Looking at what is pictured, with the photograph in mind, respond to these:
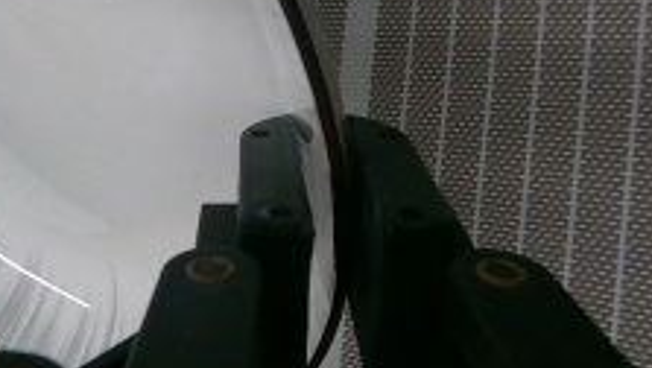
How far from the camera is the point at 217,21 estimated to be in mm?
102

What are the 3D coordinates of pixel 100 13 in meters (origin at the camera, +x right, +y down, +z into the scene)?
(-0.046, -0.035, 0.123)

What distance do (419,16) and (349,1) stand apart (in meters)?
0.024

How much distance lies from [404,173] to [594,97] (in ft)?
0.387

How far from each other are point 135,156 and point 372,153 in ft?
0.267

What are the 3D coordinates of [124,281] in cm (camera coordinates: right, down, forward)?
(-5.4, 2.6, 16.8)

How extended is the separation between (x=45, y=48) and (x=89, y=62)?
0.016 meters

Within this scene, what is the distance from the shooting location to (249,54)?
10.2 centimetres

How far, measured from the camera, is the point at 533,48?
0.613 ft

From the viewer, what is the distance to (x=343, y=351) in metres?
0.213

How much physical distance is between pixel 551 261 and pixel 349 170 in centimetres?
11.5

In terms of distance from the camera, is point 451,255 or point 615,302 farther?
point 615,302

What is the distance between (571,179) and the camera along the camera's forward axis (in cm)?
18.4

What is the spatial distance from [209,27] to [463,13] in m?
0.112

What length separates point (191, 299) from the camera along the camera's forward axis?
0.063 meters

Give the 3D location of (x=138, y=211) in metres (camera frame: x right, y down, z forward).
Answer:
(-0.049, 0.007, 0.162)

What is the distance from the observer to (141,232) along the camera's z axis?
0.164 meters

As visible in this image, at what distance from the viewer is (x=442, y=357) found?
0.074 metres

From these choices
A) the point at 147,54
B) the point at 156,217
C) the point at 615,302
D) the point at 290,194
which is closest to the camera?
the point at 290,194

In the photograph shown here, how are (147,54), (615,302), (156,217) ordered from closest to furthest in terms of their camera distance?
(147,54) → (156,217) → (615,302)

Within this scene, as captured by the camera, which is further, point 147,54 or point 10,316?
point 10,316

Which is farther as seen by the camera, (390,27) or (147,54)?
(390,27)

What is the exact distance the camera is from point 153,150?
0.146m
